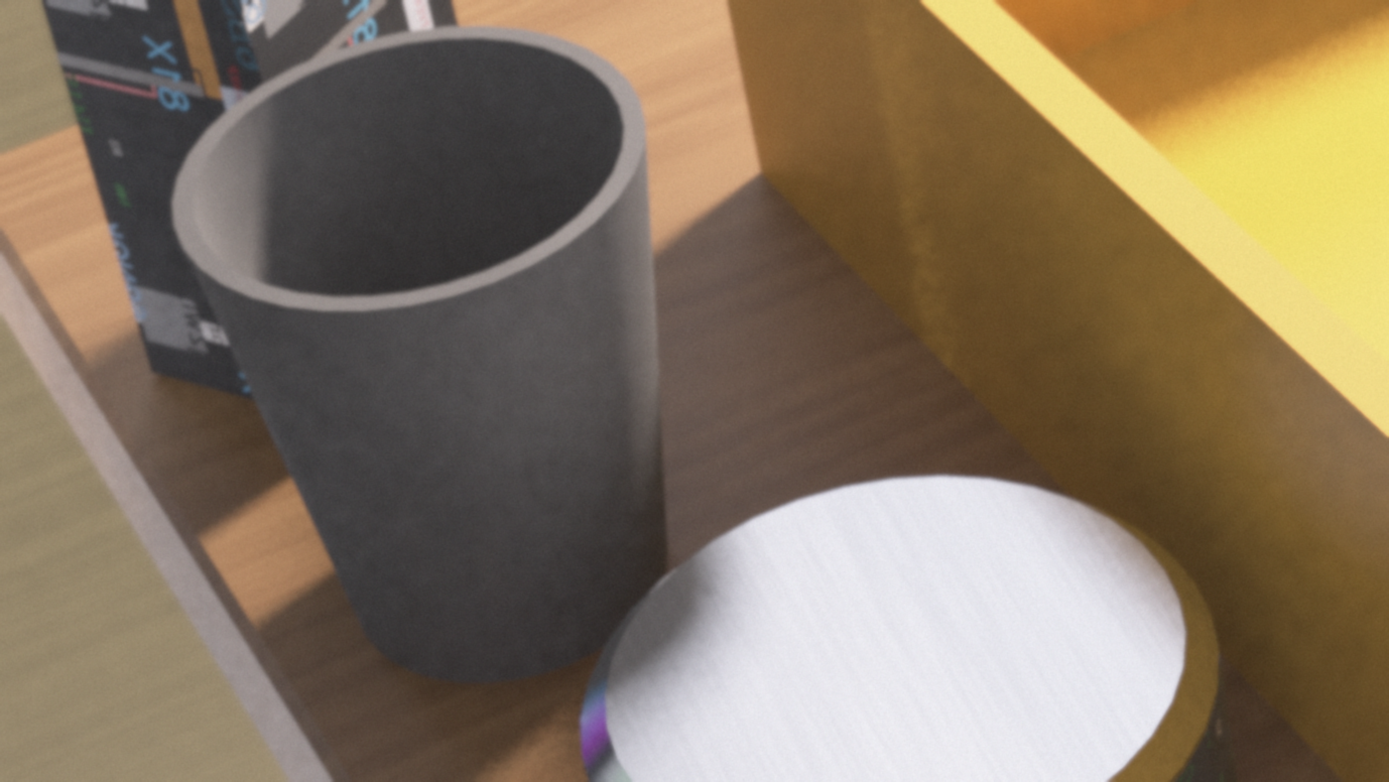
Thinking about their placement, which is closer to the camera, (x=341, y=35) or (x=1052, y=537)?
(x=1052, y=537)

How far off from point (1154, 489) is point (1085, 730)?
0.221 ft

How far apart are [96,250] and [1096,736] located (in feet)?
0.819

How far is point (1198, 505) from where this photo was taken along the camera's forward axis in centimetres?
68.7

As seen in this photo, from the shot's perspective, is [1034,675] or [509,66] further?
[509,66]

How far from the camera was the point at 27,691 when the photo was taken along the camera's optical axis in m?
1.233

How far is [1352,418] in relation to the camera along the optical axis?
62.4 centimetres

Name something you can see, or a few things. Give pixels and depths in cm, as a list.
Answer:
- cup (468, 390): 68.3 cm

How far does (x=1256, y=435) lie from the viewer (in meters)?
0.656

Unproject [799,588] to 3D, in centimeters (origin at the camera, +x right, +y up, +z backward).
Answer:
(1.4, -2.7, -67.4)

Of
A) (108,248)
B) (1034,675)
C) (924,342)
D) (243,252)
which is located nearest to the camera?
(1034,675)

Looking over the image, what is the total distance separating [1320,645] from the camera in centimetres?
66.6

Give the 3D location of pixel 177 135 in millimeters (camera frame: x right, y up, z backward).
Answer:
(-78, 39, -757)

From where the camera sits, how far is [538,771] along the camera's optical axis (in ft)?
2.321

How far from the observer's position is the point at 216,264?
0.686m

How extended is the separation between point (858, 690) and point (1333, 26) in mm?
203

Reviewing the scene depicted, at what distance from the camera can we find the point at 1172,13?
825 millimetres

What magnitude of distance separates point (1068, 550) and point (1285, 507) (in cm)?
3.1
